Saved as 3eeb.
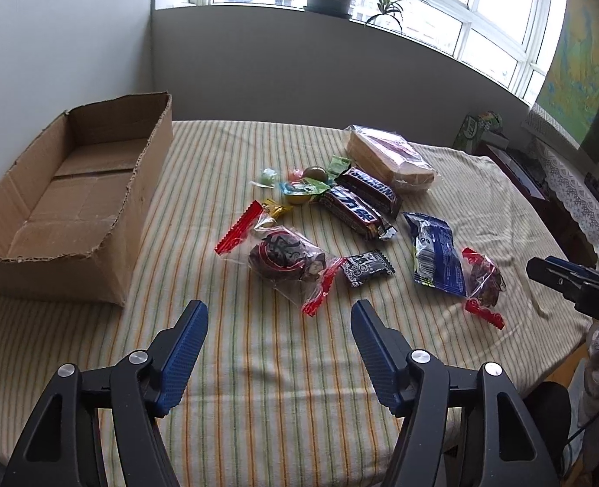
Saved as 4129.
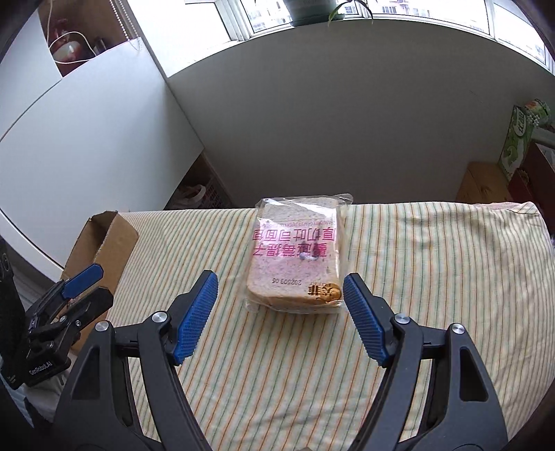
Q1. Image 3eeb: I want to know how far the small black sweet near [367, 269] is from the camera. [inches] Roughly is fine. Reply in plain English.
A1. Depth: 8 inches.

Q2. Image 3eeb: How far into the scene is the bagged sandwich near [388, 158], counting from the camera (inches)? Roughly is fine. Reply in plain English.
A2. The depth is 11 inches.

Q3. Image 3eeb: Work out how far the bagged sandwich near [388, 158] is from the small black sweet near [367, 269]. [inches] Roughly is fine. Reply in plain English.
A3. Close to 6 inches.

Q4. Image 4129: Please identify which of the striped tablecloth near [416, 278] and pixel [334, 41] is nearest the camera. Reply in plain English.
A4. The nearer one is the striped tablecloth near [416, 278].

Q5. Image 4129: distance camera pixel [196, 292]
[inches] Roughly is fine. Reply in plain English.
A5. Its depth is about 4 inches.

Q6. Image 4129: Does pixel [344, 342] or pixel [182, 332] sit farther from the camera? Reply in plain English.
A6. Farther: pixel [344, 342]

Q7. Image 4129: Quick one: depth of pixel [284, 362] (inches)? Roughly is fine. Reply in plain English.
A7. Roughly 6 inches.

